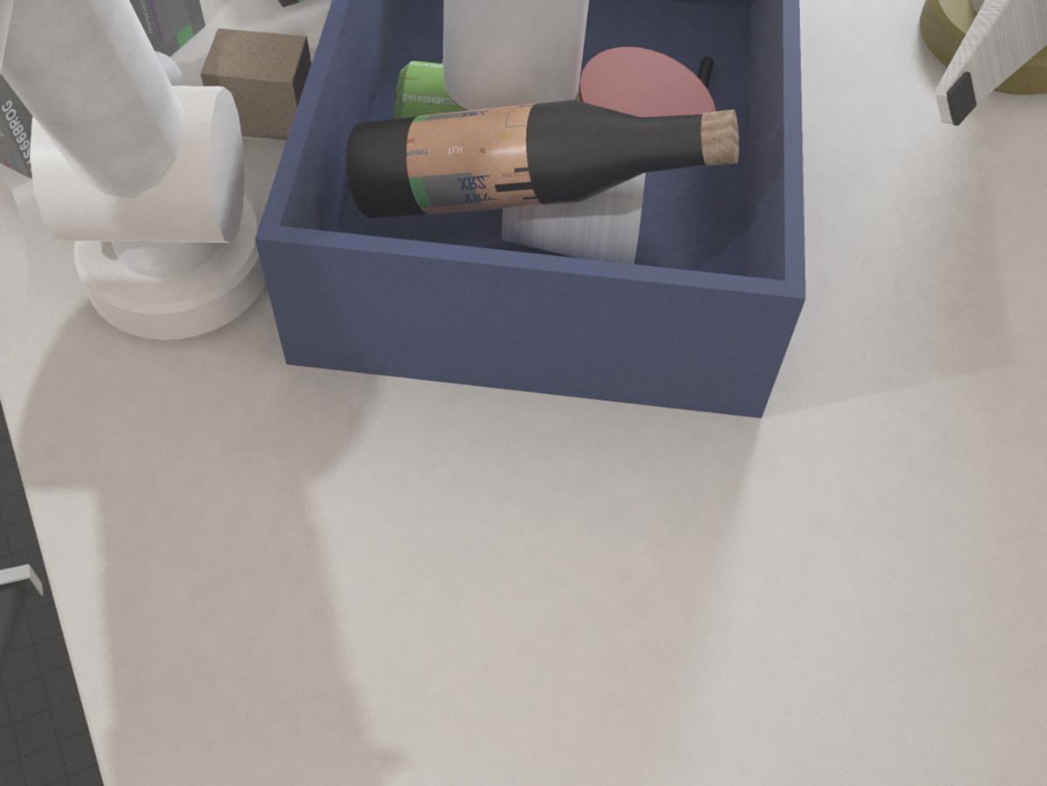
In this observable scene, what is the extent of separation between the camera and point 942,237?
0.81 meters

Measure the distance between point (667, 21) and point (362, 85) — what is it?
263 mm

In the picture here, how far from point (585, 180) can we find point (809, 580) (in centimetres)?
26.3

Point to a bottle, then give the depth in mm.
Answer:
[522,155], 674 mm

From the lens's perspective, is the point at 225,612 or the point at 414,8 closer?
the point at 225,612

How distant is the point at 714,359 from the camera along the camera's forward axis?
678mm

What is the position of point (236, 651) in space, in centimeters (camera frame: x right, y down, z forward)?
(-15.5, 14.0, 63.1)

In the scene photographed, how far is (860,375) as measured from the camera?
29.24 inches

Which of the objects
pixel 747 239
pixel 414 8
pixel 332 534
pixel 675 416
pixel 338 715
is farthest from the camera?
pixel 414 8

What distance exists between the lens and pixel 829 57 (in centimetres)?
91.0

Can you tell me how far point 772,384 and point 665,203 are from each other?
18.5 cm

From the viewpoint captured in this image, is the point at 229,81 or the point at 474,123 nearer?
the point at 474,123

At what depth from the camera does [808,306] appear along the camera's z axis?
30.41 inches

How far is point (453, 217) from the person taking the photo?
804 mm

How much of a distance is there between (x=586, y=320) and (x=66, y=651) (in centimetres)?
118.1

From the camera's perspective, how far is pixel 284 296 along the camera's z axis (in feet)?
2.22

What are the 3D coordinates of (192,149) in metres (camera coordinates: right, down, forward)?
(-0.185, -0.136, 0.649)

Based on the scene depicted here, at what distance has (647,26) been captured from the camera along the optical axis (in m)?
0.92
